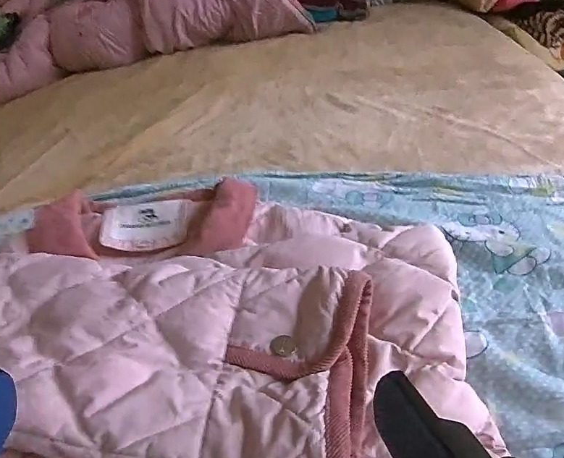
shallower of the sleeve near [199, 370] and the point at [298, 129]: the sleeve near [199, 370]
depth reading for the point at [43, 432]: 20 centimetres
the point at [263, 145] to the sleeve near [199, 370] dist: 43 centimetres
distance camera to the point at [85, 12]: 117 centimetres
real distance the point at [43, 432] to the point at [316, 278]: 19 centimetres
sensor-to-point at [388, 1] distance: 146 centimetres
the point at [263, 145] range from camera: 62 centimetres
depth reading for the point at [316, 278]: 28 centimetres
